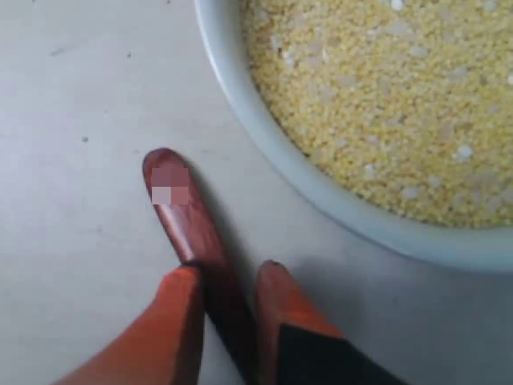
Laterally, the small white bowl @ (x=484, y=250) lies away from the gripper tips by 48 mm to the right.
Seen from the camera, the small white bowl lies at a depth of 85 mm.
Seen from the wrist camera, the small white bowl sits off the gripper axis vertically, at 29 mm up.
